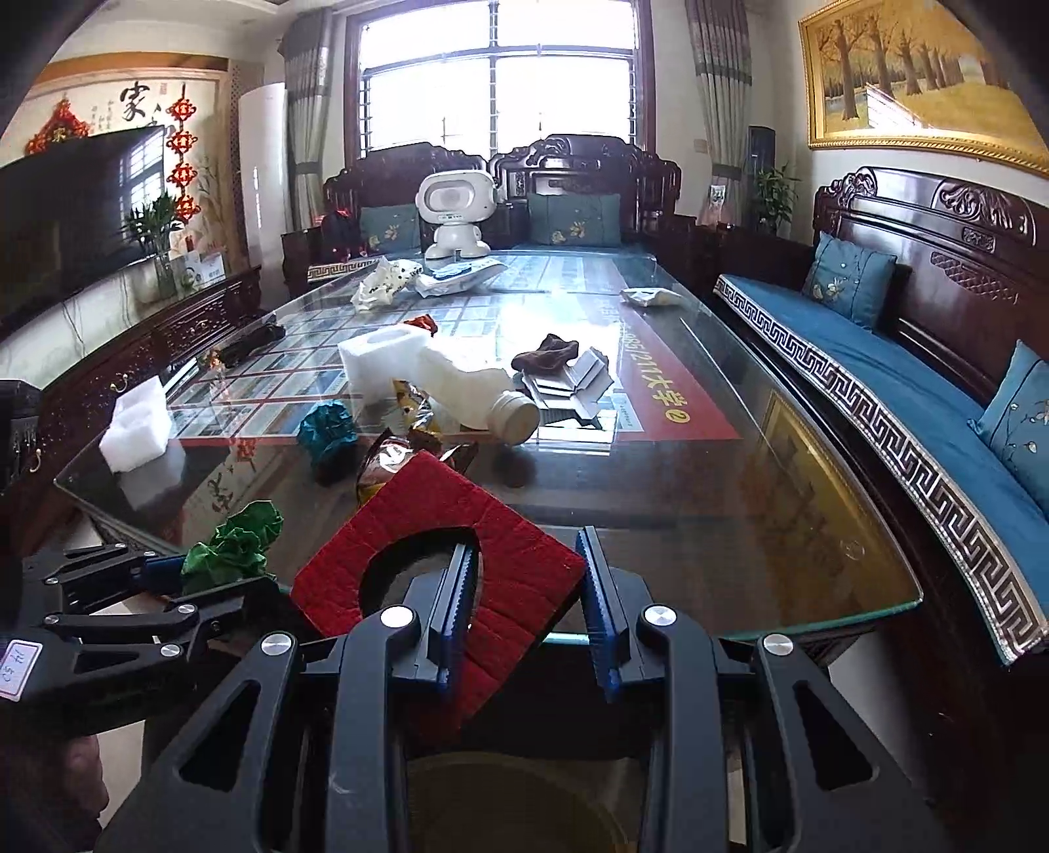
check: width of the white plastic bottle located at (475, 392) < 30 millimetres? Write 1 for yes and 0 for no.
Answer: 0
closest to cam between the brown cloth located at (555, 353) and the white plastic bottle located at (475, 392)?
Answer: the white plastic bottle
